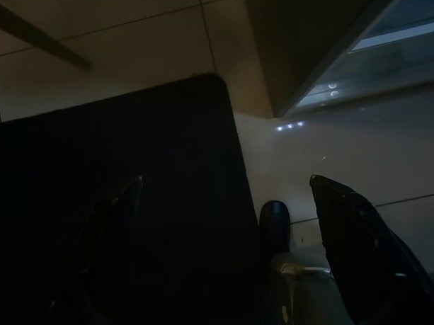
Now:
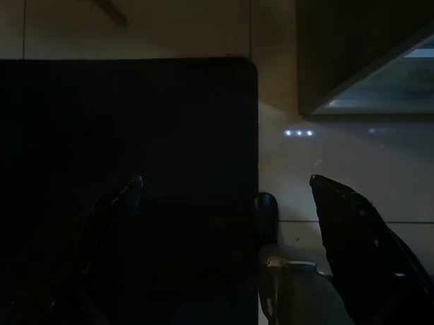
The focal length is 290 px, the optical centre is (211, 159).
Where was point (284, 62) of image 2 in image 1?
[250, 69]
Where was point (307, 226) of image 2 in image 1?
[309, 224]
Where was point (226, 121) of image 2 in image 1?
[207, 139]
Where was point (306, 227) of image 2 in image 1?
[311, 225]
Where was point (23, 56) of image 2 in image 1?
[0, 120]
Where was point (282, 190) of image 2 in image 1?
[277, 194]
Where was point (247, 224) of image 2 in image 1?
[250, 236]
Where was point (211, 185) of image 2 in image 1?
[206, 204]
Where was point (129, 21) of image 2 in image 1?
[93, 64]
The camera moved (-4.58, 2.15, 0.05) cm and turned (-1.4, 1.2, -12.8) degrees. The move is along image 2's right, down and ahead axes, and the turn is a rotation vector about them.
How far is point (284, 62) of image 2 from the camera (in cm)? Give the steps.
In image 1: (250, 69)
Lens distortion: small
With the camera's turn undone = (250, 69) rotated by (1.4, -1.2, 12.8) degrees = (264, 72)
Disparity in x = 264 - 284 = -20 px
Pixels from centre = 264 - 211 = 53 px
Depth = (focal length * move right - pixels from centre * move ahead) / disparity = (290 * (-4.58) - 53 * 0.05) / (-20) = (-1328.2 - 2.65) / (-20) = -1330.85 / (-20) = 66.5 cm
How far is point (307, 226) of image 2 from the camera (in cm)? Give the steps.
In image 1: (309, 224)
Lens distortion: small
With the camera's turn undone = (309, 224) rotated by (1.4, -1.2, 12.8) degrees = (286, 235)
Disparity in x = 286 - 307 = -21 px
Pixels from centre = 286 - 211 = 75 px
Depth = (focal length * move right - pixels from centre * move ahead) / disparity = (290 * (-4.58) - 75 * 0.05) / (-21) = (-1328.2 - 3.75) / (-21) = -1331.95 / (-21) = 63.4 cm
